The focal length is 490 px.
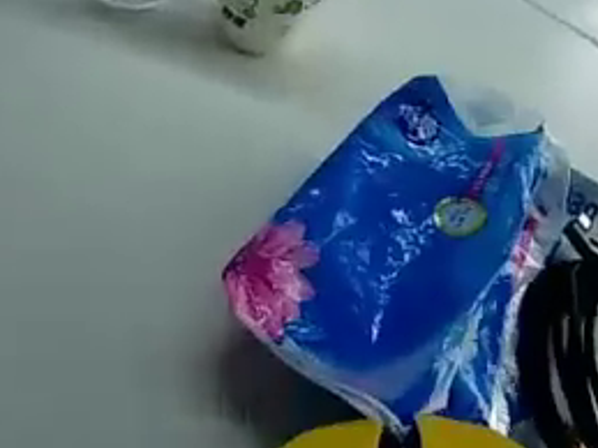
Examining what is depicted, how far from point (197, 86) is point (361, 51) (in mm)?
105

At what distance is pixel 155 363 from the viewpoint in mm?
151

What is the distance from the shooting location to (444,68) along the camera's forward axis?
28.9 centimetres

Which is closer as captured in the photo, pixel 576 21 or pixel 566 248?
pixel 566 248

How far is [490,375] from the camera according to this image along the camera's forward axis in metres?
0.129

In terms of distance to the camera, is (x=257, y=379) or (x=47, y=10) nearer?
(x=257, y=379)

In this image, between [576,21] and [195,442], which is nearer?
[195,442]

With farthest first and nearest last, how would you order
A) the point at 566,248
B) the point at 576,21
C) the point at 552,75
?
the point at 576,21, the point at 552,75, the point at 566,248

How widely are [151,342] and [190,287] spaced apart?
0.082 feet

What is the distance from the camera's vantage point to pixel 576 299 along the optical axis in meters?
0.183

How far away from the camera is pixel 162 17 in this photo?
238 mm

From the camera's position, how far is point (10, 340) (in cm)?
13.9

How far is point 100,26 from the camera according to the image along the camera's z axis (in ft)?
0.730

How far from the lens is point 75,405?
135 millimetres

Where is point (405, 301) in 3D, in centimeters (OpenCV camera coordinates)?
(2.9, 2.2, 13.2)

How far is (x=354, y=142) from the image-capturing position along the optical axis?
0.162m

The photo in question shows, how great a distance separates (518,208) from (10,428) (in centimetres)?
17.9

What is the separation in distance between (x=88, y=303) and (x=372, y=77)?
0.189 m

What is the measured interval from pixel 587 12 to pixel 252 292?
1.845 ft

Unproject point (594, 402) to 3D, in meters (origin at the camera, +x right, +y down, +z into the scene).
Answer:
(0.120, 0.078, 0.167)

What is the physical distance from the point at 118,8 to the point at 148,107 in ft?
0.253

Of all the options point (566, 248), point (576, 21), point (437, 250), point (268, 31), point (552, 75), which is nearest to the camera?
point (437, 250)

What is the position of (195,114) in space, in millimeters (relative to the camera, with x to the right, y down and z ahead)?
(-47, -48, 210)
